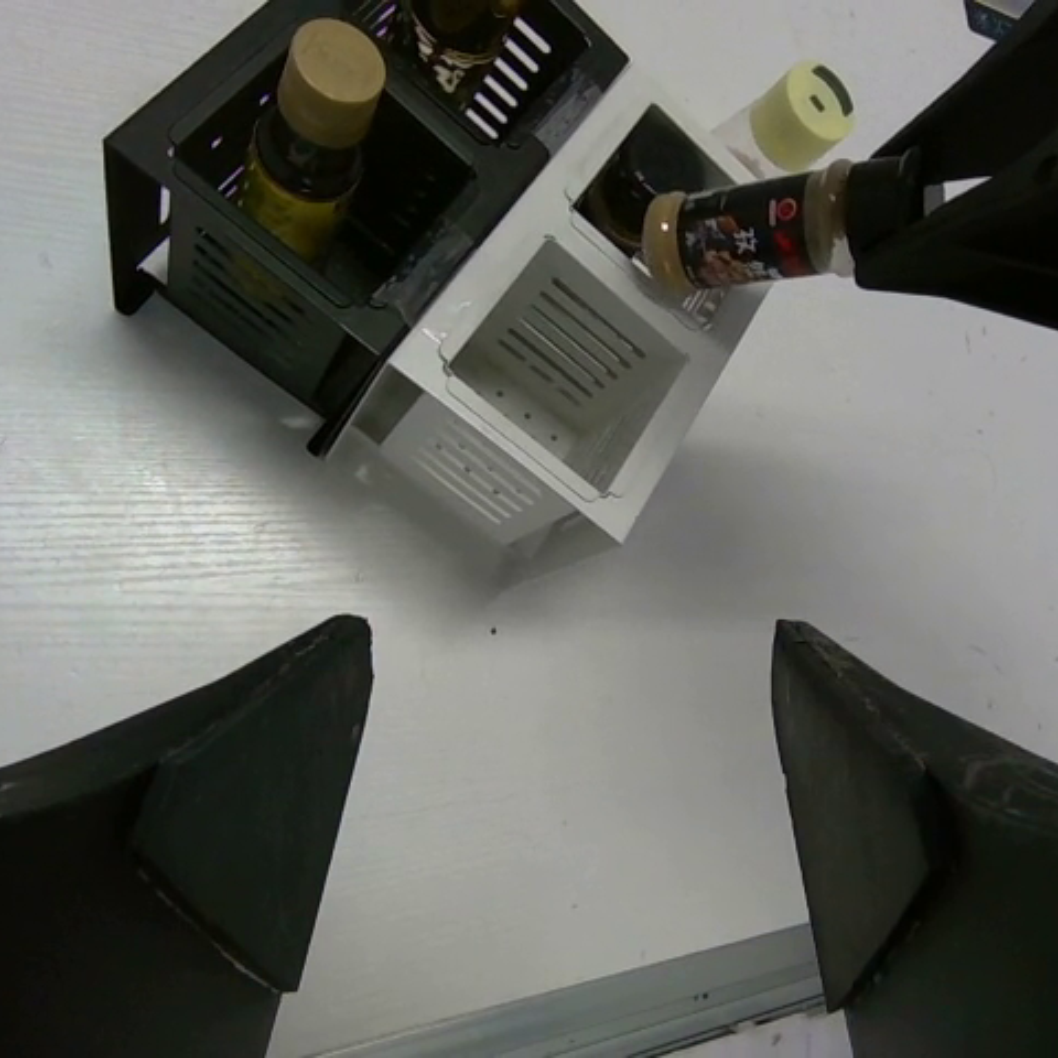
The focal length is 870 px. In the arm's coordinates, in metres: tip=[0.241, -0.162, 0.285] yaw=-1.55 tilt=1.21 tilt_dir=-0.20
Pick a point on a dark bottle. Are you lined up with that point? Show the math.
Dark bottle: pixel (303, 170)
Where the gripper would land if it went straight down: (283, 714)
Gap right in the picture ≈ -0.034 m, ignoring height (the point only appears right of the landing spot because of the viewpoint)
Gap up in the picture ≈ 0.171 m
Picture right, in the arm's axes = (cos(yaw), sin(yaw)) = (cos(-1.55), sin(-1.55)) = (0.021, -1.000)
Picture up, in the arm's axes = (-sin(yaw), cos(yaw)) = (1.000, 0.021)
Move = gap right * picture right + gap up * picture up = -0.034 * (0.021, -1.000) + 0.171 * (1.000, 0.021) = (0.170, 0.038) m
Target = tip + move = (0.241, -0.162) + (0.170, 0.038) = (0.411, -0.124) m
Length of the move = sqrt(0.170^2 + 0.038^2) = 0.174 m
Lined up (within 0.02 m)? 0.174 >= 0.02, so no
